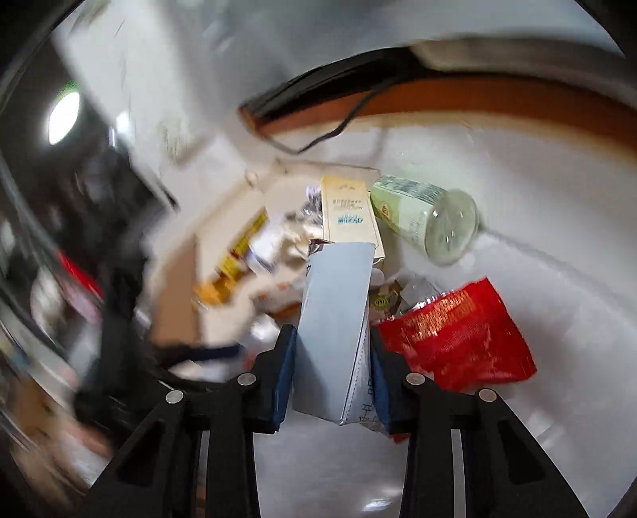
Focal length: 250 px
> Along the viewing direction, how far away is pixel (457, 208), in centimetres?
20.0
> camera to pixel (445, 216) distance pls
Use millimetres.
199
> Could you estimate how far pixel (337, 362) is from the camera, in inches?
3.8
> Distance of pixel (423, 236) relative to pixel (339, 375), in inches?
5.9
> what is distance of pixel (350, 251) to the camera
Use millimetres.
120
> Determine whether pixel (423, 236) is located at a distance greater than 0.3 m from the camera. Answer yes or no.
no
